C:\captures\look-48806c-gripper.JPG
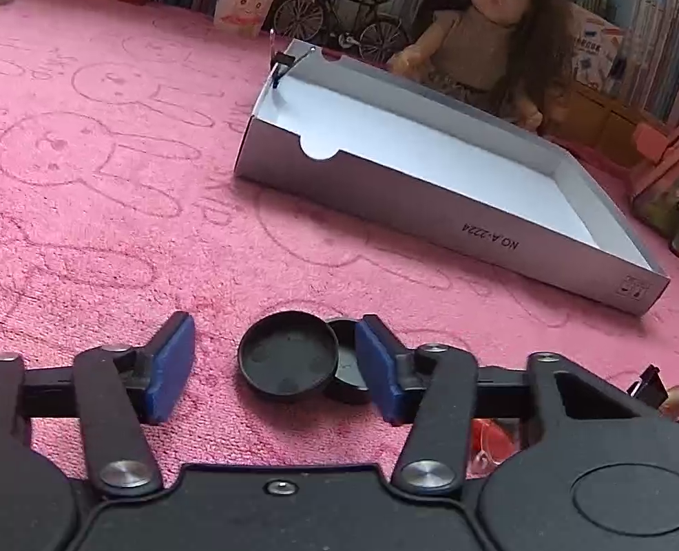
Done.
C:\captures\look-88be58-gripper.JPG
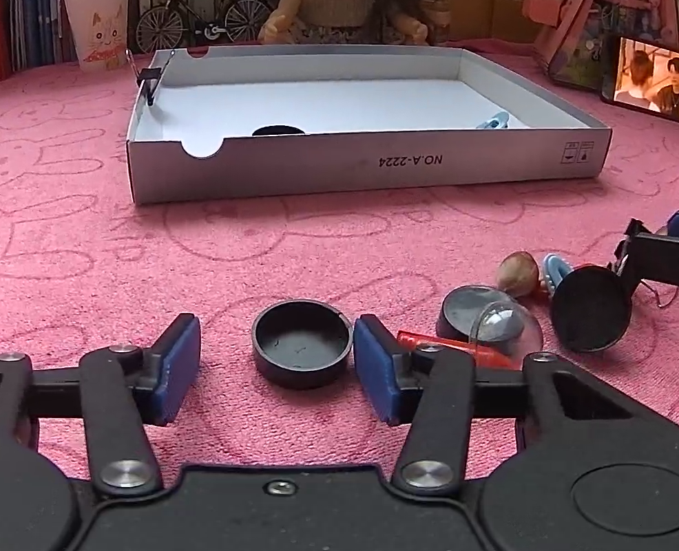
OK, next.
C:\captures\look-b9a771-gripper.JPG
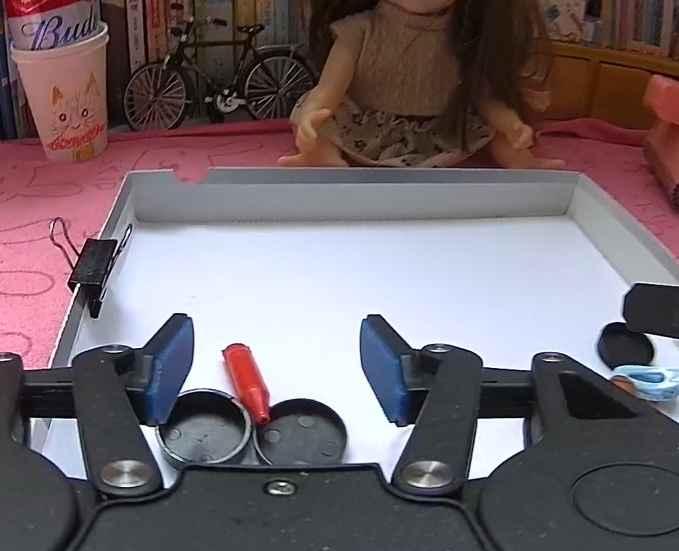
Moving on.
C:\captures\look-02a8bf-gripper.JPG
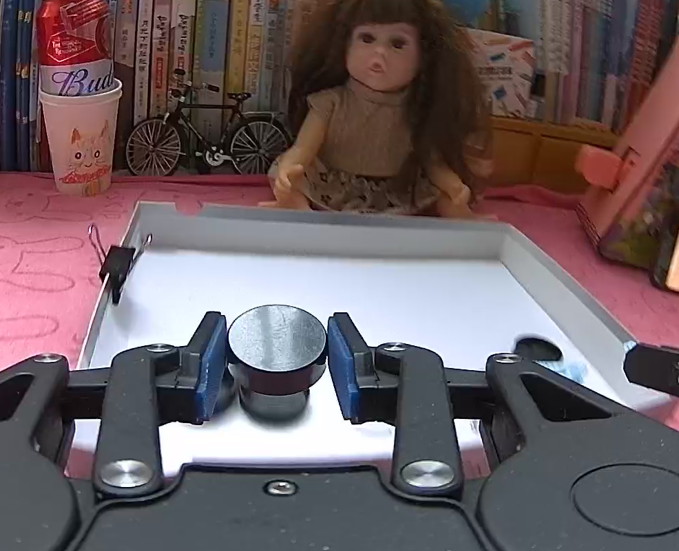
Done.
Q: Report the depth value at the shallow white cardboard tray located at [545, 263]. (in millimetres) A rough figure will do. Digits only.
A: 375
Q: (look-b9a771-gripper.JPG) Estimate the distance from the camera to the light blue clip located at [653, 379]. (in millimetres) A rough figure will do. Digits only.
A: 212
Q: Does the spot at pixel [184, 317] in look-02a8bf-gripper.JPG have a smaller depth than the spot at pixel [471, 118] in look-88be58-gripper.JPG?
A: Yep
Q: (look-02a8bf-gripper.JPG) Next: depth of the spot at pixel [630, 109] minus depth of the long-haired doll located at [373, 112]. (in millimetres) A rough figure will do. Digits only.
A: 220
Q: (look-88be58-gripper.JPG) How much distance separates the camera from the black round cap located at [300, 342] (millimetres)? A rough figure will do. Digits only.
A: 170
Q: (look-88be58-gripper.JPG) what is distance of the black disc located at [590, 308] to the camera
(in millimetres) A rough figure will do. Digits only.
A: 188
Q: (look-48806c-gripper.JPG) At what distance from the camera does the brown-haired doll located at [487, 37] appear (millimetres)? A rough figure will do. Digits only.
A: 515
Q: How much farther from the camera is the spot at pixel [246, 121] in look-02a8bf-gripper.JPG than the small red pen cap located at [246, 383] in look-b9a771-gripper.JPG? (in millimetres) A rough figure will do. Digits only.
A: 315
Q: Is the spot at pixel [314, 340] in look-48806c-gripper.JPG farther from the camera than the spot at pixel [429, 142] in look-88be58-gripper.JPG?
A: Nope
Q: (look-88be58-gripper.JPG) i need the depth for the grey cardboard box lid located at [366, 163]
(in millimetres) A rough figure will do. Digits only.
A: 268
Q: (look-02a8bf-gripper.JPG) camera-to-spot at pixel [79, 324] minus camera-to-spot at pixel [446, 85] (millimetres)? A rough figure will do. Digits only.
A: -160
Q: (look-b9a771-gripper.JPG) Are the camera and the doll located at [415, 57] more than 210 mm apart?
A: Yep
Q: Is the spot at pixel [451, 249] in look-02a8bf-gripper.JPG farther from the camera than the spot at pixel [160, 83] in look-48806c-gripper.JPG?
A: Yep
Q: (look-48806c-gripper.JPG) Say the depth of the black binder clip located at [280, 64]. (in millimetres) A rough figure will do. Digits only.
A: 351
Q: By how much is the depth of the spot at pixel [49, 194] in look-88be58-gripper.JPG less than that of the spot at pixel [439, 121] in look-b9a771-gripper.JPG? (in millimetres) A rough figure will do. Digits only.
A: 130
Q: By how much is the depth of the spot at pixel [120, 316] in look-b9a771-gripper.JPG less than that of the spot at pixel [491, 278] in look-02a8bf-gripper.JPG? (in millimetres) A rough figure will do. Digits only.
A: 179
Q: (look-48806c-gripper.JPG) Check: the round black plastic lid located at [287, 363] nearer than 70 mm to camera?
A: Nope
